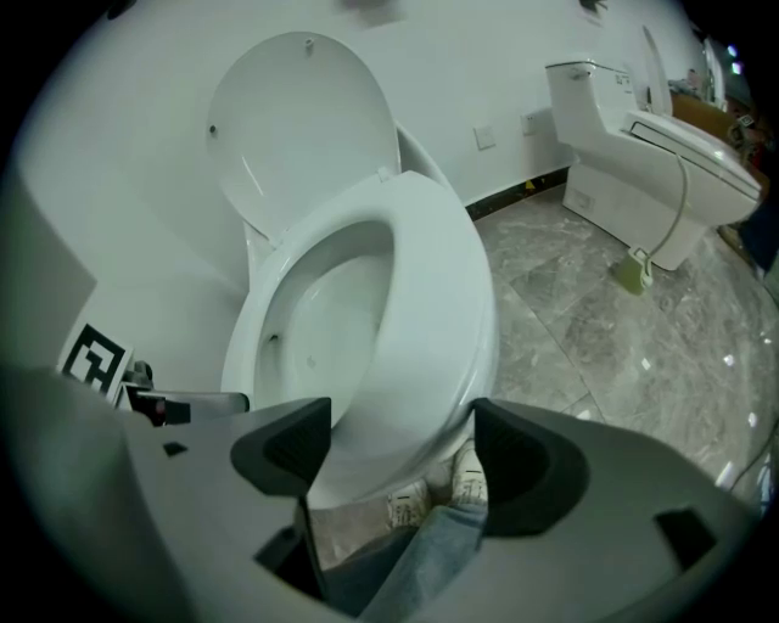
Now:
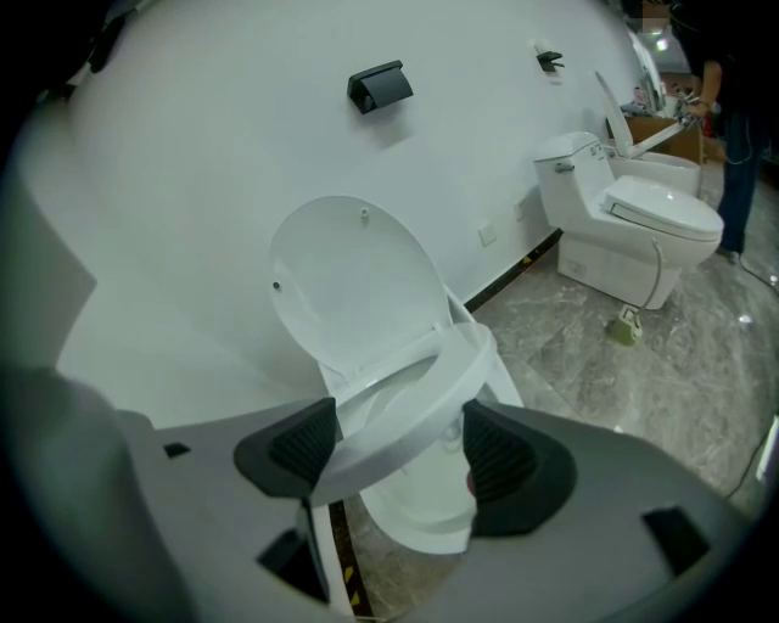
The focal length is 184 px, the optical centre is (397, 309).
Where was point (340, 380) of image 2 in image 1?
[264, 244]
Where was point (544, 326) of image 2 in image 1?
[537, 251]
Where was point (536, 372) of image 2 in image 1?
[518, 296]
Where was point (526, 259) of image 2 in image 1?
[529, 184]
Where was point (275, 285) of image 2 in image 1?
[211, 129]
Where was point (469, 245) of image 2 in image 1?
[460, 142]
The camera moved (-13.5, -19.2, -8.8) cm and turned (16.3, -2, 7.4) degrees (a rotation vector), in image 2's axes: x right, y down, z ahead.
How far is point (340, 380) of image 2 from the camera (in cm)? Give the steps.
In image 1: (264, 244)
Lens distortion: too large to triangulate
Depth ≈ 47.1 cm
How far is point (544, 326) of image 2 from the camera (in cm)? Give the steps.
In image 1: (537, 251)
Lens distortion: too large to triangulate
Depth ≈ 69.1 cm
